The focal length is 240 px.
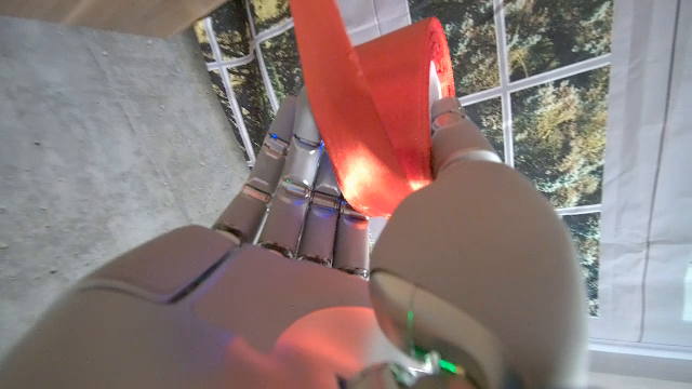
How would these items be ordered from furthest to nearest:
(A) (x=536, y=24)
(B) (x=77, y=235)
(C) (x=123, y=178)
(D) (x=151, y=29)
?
(D) (x=151, y=29)
(C) (x=123, y=178)
(B) (x=77, y=235)
(A) (x=536, y=24)

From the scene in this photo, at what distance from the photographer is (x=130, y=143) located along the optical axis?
42.9 cm

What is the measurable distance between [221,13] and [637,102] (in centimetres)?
69.1

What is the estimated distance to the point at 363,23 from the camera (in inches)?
15.43

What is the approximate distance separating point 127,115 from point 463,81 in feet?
1.899

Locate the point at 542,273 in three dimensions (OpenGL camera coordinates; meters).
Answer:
(0.036, -0.012, -0.045)

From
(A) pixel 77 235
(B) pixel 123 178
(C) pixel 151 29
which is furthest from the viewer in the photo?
(C) pixel 151 29

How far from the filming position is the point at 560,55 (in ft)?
1.066

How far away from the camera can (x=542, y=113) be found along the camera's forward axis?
13.99 inches

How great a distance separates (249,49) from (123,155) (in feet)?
0.975

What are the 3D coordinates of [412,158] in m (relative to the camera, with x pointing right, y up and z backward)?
(0.023, 0.015, -0.090)

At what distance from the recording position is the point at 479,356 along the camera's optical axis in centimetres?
4.4

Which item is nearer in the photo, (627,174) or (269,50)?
(627,174)

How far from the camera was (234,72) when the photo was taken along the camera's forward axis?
1.701 feet

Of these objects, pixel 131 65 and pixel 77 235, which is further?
pixel 131 65

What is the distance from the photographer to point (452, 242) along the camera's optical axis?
5.2 cm

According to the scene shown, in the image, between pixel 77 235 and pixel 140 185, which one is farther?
pixel 140 185

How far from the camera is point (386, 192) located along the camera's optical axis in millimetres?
98

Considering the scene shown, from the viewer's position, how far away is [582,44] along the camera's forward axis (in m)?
0.314

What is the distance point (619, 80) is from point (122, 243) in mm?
767

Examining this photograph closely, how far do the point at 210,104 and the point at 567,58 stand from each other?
68.4 centimetres

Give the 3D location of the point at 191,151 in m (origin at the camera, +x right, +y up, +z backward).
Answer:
(-0.350, 0.104, -0.530)

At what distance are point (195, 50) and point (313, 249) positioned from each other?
64.6 centimetres
